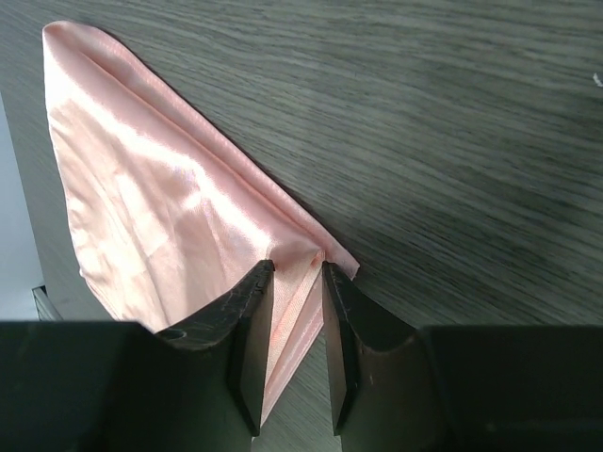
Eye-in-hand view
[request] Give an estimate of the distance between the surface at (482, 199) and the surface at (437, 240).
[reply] ~0.020 meters
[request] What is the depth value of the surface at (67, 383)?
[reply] ~0.031 meters
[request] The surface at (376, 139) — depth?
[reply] ~0.122 meters
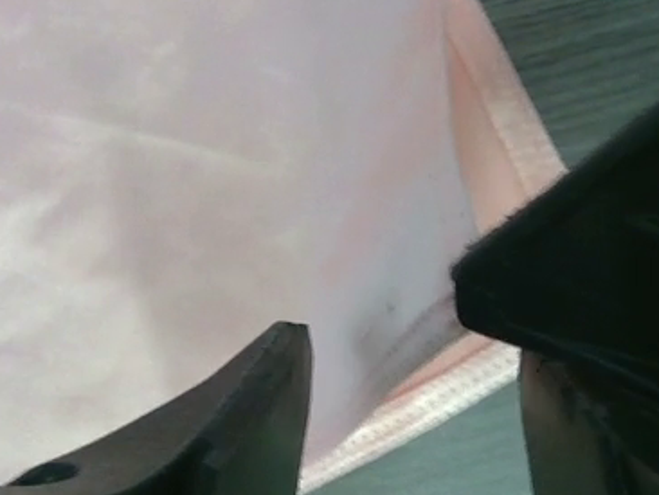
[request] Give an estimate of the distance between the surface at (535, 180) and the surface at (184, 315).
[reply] ~0.104 meters
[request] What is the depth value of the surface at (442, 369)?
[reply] ~0.201 meters
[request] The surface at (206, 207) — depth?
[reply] ~0.197 meters
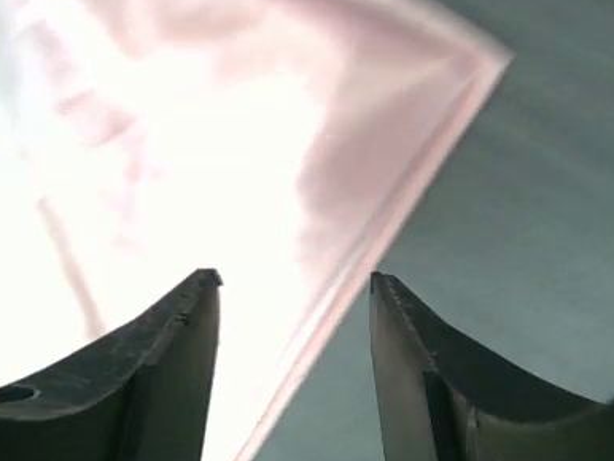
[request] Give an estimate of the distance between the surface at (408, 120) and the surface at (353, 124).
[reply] ~0.018 meters
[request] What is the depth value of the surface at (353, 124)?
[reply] ~0.213 meters
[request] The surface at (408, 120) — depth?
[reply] ~0.208 meters
